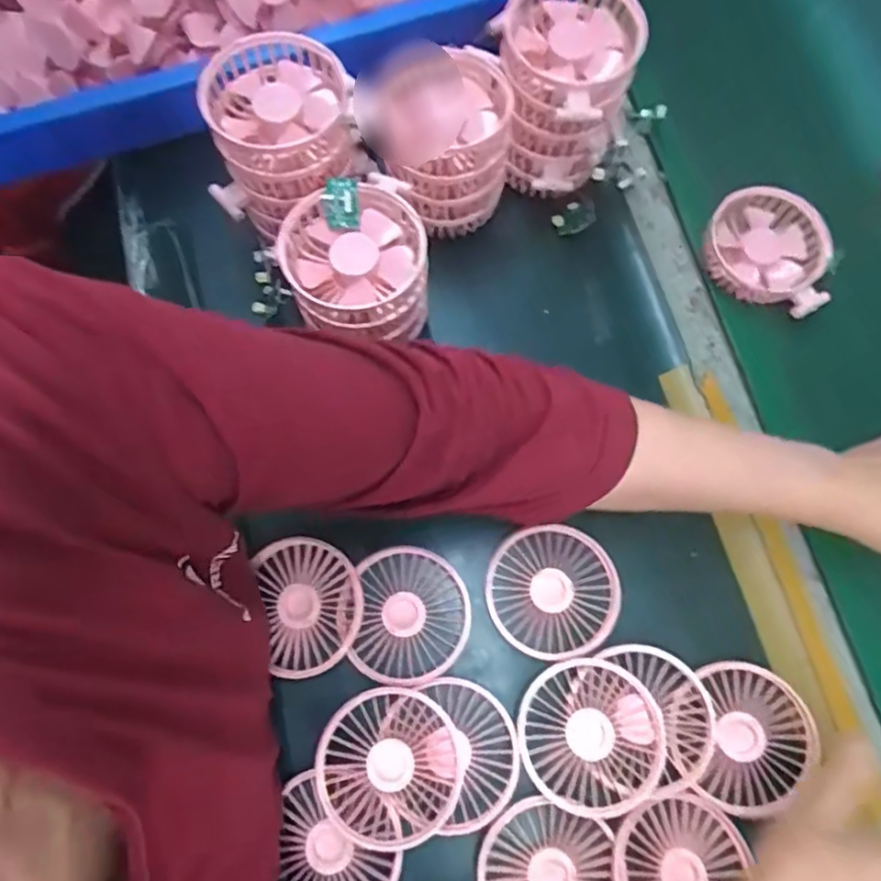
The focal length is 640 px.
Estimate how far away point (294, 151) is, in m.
0.401
